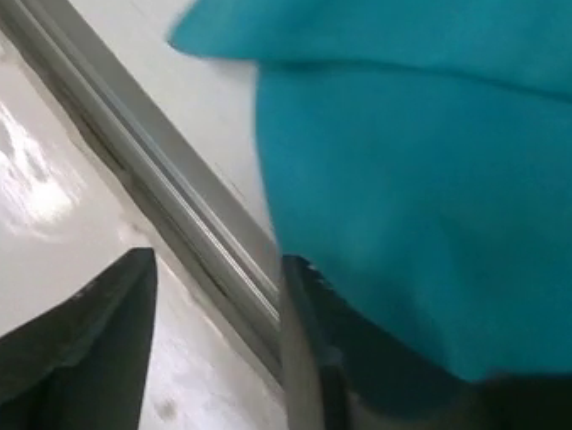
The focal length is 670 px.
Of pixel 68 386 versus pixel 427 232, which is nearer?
pixel 68 386

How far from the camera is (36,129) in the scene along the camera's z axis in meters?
0.23

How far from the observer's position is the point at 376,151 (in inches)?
6.78

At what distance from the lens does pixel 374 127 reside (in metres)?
0.17

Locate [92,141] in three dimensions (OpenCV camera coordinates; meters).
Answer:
(-0.067, -0.025, 0.224)

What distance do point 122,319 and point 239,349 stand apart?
9.9 cm

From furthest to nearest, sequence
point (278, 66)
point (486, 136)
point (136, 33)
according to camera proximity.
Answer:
point (136, 33)
point (278, 66)
point (486, 136)

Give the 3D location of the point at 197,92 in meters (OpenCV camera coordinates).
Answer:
(-0.027, -0.037, 0.199)

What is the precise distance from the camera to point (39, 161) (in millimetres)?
235

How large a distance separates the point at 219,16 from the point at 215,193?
56 millimetres

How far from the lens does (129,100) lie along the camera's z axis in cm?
21.3

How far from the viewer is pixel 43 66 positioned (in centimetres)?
23.0

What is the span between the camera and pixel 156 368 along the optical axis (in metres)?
0.23

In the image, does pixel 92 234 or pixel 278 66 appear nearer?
pixel 278 66

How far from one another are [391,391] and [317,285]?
0.05m

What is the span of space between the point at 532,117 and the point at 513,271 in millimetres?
37

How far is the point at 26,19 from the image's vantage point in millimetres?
228

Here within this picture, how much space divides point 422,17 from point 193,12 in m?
0.07

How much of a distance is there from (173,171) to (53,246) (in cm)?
6.3

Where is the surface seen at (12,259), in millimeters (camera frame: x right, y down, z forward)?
(-108, 18, 255)

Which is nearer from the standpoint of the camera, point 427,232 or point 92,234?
point 427,232

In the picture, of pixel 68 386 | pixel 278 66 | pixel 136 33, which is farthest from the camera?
pixel 136 33

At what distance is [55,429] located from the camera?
0.249 feet
